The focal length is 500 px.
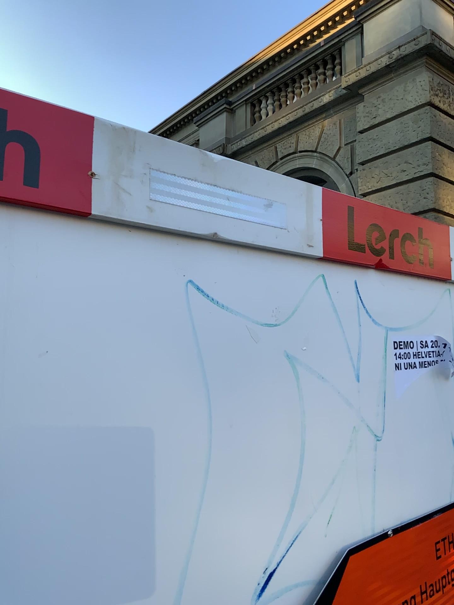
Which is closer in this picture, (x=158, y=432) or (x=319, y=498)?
(x=158, y=432)

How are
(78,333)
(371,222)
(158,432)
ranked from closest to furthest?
1. (78,333)
2. (158,432)
3. (371,222)

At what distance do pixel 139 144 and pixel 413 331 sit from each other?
0.83 m

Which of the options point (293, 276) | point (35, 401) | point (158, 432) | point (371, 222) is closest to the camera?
point (35, 401)

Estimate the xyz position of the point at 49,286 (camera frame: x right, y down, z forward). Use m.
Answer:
(-0.24, -0.01, 0.70)

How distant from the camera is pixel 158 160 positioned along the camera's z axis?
2.60 feet

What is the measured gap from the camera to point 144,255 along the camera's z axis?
2.62ft

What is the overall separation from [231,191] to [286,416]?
1.40 feet

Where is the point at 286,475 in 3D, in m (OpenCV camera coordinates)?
(0.11, 0.33, 0.93)

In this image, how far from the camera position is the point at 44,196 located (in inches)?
27.2

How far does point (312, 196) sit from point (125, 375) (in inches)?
21.0

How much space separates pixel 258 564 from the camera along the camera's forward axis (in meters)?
0.88

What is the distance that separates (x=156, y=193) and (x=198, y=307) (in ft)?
0.66

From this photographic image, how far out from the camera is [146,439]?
76 centimetres

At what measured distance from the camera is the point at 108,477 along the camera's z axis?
72 centimetres

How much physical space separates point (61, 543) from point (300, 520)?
462mm

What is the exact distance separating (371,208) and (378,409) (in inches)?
17.9

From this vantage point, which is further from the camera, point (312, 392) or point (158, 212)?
point (312, 392)

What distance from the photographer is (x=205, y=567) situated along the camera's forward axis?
81 centimetres

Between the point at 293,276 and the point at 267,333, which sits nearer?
the point at 267,333

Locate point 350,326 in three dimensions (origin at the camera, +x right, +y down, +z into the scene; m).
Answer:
(0.27, 0.07, 1.10)

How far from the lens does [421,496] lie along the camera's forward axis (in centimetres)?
119

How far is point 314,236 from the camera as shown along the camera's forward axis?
1.02m
